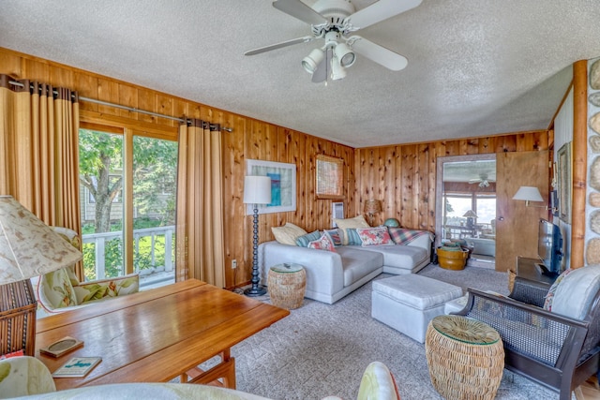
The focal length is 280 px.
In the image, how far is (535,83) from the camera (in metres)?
2.57

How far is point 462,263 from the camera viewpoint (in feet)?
15.8

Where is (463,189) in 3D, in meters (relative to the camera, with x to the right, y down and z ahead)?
(3.08, -0.19, 5.20)

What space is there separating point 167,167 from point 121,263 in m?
1.11

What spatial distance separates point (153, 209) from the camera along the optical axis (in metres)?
3.04

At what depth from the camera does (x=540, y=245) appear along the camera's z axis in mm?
3279

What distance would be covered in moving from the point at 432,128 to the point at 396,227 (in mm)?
2105

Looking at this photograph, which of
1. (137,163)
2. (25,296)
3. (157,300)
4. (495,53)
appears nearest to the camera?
(25,296)

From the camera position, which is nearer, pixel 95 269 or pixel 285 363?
pixel 285 363

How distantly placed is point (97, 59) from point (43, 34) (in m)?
0.36

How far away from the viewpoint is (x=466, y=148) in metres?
5.12

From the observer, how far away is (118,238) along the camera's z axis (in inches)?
109

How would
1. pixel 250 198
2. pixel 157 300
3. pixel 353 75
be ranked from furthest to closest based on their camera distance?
pixel 250 198
pixel 353 75
pixel 157 300

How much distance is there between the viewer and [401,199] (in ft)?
19.0

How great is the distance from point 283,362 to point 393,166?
15.5 ft

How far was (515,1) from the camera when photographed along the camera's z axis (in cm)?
146

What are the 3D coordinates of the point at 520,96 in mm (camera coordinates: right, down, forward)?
(2322, -1085, 2910)

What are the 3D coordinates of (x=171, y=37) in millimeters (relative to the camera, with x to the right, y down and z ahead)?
(-860, -1088, 1846)

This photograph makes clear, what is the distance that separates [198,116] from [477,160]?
189 inches

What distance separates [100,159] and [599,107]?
4233mm

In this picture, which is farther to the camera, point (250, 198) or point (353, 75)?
point (250, 198)

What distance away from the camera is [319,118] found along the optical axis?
3867 millimetres

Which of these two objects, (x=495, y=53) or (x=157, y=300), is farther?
(x=495, y=53)
